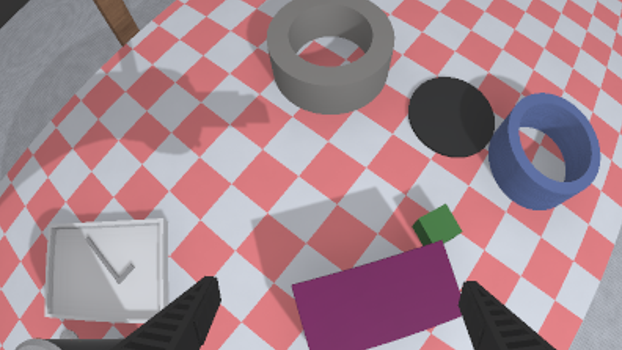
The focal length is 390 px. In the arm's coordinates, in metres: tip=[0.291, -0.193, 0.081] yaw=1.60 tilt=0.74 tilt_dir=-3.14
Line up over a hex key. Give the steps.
Hex key: at (106, 262)
Spot straight below the gripper: (336, 303)
Offset right in the picture ~ -0.201 m
Offset up in the picture ~ 0.019 m
Picture right, in the arm's axes = (cos(yaw), sin(yaw)) = (cos(1.60), sin(1.60)) = (-0.029, 1.000)
Picture up, in the arm's axes = (-sin(yaw), cos(yaw)) = (-1.000, -0.029)
Move = offset right * picture right + offset up * picture up = -0.201 * (-0.029, 1.000) + 0.019 * (-1.000, -0.029) = (-0.013, -0.202) m
New position = tip + move = (0.291, -0.193) + (-0.013, -0.202) = (0.278, -0.395) m
Distance to move = sqrt((-0.013)**2 + (-0.202)**2) = 0.202 m
Lined up before moving (within 0.02 m)? 0.202 >= 0.02, so no
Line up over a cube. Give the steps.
Cube: at (437, 226)
Spot straight below the gripper: (336, 303)
Offset right in the picture ~ 0.078 m
Offset up in the picture ~ 0.059 m
Picture right, in the arm's axes = (cos(yaw), sin(yaw)) = (cos(1.60), sin(1.60)) = (-0.029, 1.000)
Picture up, in the arm's axes = (-sin(yaw), cos(yaw)) = (-1.000, -0.029)
Move = offset right * picture right + offset up * picture up = 0.078 * (-0.029, 1.000) + 0.059 * (-1.000, -0.029) = (-0.061, 0.076) m
New position = tip + move = (0.291, -0.193) + (-0.061, 0.076) = (0.230, -0.117) m
Distance to move = sqrt((-0.061)**2 + 0.076**2) = 0.097 m
Lined up before moving (within 0.02 m)? 0.097 >= 0.02, so no
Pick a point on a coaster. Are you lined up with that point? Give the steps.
Coaster: at (451, 116)
Spot straight below the gripper: (336, 303)
Offset right in the picture ~ 0.107 m
Offset up in the picture ~ 0.169 m
Picture right, in the arm's axes = (cos(yaw), sin(yaw)) = (cos(1.60), sin(1.60)) = (-0.029, 1.000)
Picture up, in the arm's axes = (-sin(yaw), cos(yaw)) = (-1.000, -0.029)
Move = offset right * picture right + offset up * picture up = 0.107 * (-0.029, 1.000) + 0.169 * (-1.000, -0.029) = (-0.172, 0.102) m
New position = tip + move = (0.291, -0.193) + (-0.172, 0.102) = (0.119, -0.091) m
Distance to move = sqrt((-0.172)**2 + 0.102**2) = 0.200 m
Lined up (within 0.02 m)? 0.200 >= 0.02, so no
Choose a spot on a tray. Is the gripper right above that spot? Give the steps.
Tray: at (91, 281)
Spot straight below the gripper: (336, 303)
Offset right in the picture ~ -0.216 m
Offset up in the picture ~ 0.000 m
Picture right, in the arm's axes = (cos(yaw), sin(yaw)) = (cos(1.60), sin(1.60)) = (-0.029, 1.000)
Picture up, in the arm's axes = (-sin(yaw), cos(yaw)) = (-1.000, -0.029)
Move = offset right * picture right + offset up * picture up = -0.216 * (-0.029, 1.000) + 0.000 * (-1.000, -0.029) = (0.006, -0.216) m
New position = tip + move = (0.291, -0.193) + (0.006, -0.216) = (0.297, -0.409) m
Distance to move = sqrt(0.006**2 + (-0.216)**2) = 0.216 m
Lined up (within 0.02 m)? 0.216 >= 0.02, so no
